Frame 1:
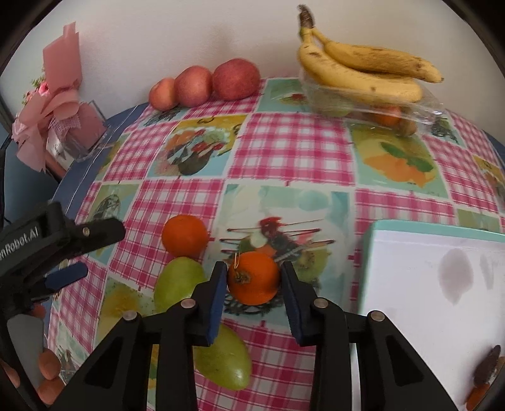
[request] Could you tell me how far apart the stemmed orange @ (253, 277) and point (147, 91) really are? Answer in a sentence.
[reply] The distance is about 512mm.
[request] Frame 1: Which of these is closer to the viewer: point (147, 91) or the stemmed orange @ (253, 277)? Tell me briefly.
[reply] The stemmed orange @ (253, 277).
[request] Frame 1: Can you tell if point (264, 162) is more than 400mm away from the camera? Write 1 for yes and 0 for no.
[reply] 0
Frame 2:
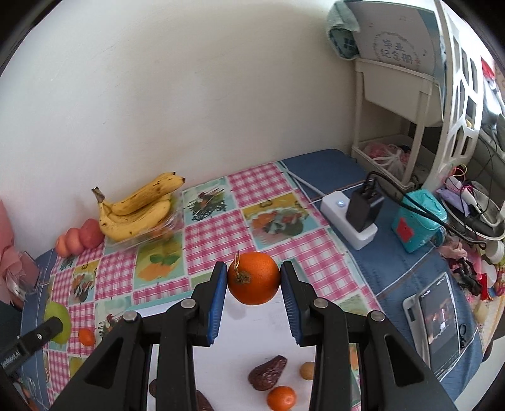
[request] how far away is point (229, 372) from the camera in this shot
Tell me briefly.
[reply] Estimated at 196mm.
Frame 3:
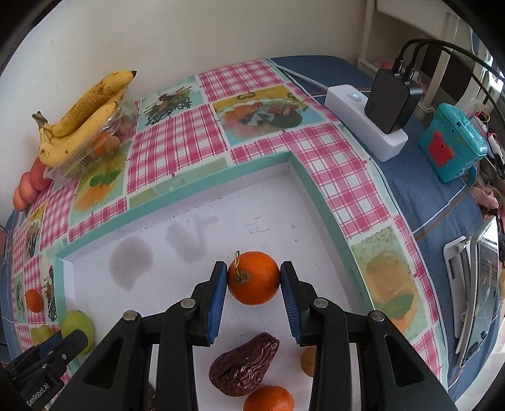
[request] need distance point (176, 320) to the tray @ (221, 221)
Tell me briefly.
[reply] Somewhere around 106mm.
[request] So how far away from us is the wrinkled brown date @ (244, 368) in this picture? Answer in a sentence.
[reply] Its depth is about 94mm.
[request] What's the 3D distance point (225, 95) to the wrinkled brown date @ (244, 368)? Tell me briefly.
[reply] Roughly 316mm in a straight line.
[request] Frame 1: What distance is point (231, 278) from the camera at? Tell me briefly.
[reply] Somewhere near 112mm.
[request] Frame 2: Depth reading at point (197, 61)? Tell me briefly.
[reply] Around 285mm.
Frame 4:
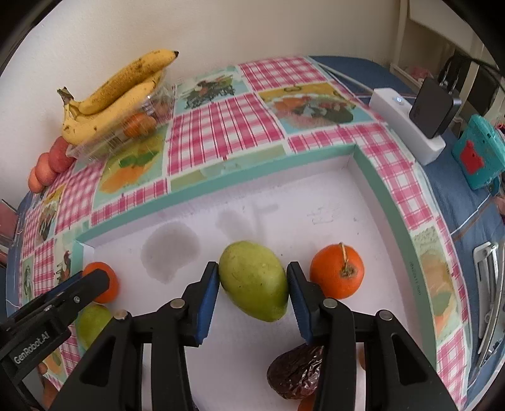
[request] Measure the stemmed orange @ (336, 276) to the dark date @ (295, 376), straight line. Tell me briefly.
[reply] Roughly 64mm.
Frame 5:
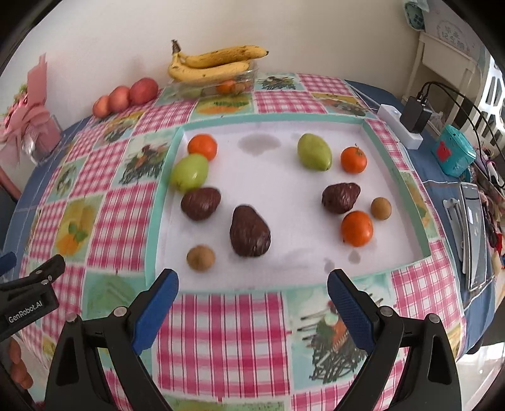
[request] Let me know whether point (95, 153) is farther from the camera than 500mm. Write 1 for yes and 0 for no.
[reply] 0
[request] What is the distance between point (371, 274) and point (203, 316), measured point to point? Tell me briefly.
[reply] Approximately 167mm.
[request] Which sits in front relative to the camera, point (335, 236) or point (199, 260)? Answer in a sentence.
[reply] Point (199, 260) is closer.
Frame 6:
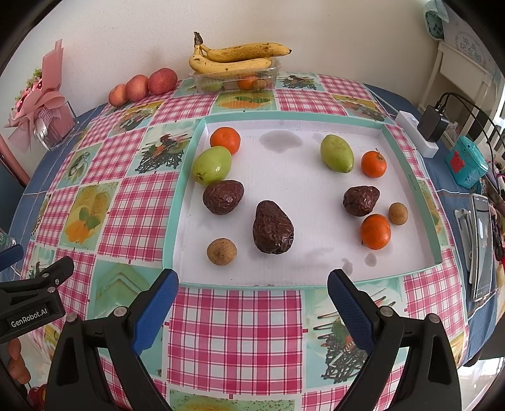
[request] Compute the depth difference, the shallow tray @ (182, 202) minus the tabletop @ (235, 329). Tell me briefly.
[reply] Roughly 47mm farther from the camera.
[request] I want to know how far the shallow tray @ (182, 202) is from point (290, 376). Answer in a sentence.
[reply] It comes to 203mm.
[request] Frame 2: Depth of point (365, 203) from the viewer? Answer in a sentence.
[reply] I'd estimate 240mm.
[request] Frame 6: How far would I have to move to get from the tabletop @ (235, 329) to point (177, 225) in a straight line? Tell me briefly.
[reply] Somewhere around 114mm.
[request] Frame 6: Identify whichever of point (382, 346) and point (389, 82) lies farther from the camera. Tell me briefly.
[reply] Point (389, 82), I'd say.
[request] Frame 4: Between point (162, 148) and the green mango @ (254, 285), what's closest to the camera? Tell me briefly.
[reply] Looks like the green mango @ (254, 285).
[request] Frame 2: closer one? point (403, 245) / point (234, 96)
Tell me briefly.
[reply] Point (403, 245), it seems.
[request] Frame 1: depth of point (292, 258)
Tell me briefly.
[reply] Approximately 146mm.
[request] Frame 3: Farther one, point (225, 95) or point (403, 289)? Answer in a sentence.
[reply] That's point (225, 95).
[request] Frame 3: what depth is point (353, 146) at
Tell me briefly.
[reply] About 176mm from the camera.
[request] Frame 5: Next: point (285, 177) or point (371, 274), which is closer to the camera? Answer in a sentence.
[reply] Point (371, 274) is in front.
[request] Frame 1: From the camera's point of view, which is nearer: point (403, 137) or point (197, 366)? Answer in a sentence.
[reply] I'd say point (197, 366).
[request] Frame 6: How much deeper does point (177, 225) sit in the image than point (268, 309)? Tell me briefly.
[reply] Roughly 25mm farther from the camera.
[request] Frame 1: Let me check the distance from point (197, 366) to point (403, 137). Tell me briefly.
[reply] Roughly 308mm.
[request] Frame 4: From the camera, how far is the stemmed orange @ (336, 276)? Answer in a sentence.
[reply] It's 99mm away.
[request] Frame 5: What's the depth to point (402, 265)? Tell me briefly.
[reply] Approximately 152mm.
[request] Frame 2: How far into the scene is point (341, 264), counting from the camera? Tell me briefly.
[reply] Maybe 275mm.
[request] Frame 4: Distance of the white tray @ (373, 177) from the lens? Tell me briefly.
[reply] Around 127mm.
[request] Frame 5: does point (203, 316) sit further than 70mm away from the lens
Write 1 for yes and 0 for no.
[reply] 1
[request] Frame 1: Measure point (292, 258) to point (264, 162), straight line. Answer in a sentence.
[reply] I get 99mm.
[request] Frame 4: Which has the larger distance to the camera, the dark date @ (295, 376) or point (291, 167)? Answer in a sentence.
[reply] It would be point (291, 167).
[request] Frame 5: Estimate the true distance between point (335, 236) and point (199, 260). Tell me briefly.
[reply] Around 137mm, point to point.
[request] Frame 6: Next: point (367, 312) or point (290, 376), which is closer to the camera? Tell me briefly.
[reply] point (367, 312)
